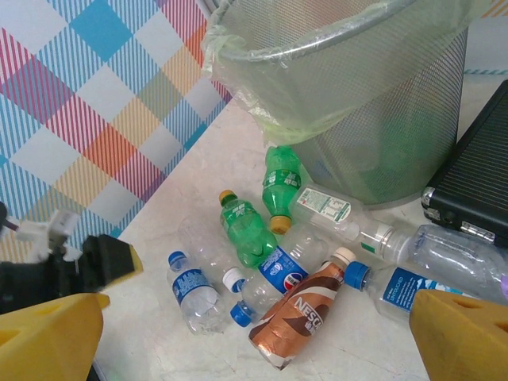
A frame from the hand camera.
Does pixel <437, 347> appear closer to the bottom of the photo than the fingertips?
yes
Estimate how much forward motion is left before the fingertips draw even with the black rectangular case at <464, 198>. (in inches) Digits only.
8.9
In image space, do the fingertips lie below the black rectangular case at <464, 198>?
yes
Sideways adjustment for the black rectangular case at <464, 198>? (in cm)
right by 22.7
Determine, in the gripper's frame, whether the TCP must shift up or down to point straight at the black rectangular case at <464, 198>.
down
